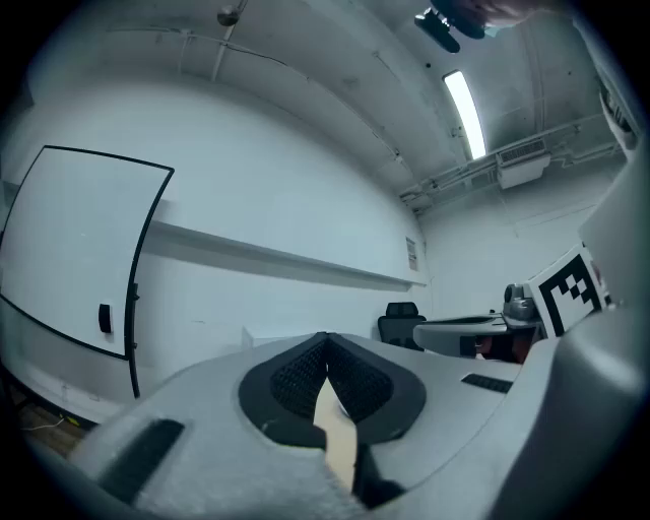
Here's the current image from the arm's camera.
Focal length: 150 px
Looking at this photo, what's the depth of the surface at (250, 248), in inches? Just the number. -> 37
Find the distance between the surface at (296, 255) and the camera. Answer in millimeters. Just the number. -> 1052
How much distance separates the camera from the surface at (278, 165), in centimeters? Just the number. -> 110
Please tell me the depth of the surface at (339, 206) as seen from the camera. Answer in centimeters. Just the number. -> 143
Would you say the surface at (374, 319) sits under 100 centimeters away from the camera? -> Nope
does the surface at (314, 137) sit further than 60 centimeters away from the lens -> Yep
